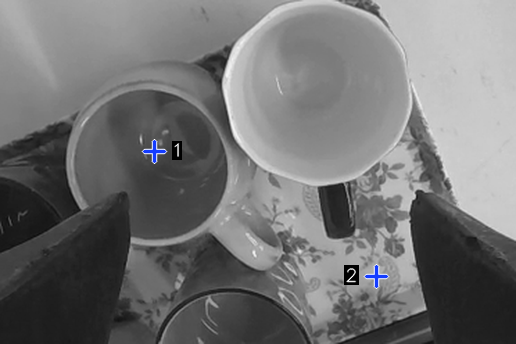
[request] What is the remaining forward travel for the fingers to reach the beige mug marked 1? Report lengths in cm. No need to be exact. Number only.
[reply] 14
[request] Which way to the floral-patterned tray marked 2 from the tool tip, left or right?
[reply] right
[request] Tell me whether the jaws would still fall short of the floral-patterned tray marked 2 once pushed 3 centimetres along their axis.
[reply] Yes.
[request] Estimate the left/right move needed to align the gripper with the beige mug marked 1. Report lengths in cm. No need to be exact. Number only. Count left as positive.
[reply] +8
